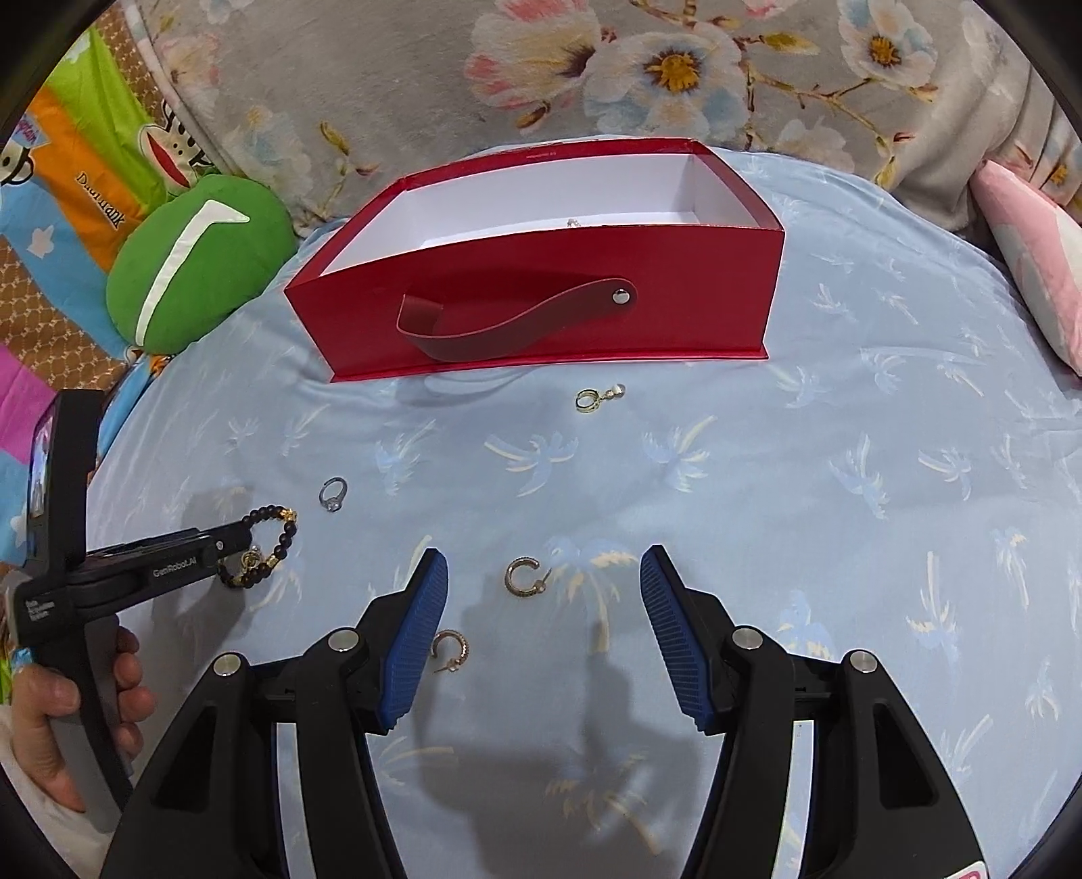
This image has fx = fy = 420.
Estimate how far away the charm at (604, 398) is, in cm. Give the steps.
Real size ≈ 2.8 cm
Endpoints: (575, 402), (622, 396)
Size in the image = √((622 - 575)² + (402 - 396)²) = 47 px
Depth = focal length · real size / size in the image = 420 · 2.8 / 47 = 25.0 cm
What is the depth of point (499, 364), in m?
0.277
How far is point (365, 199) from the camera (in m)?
0.535
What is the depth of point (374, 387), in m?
0.288
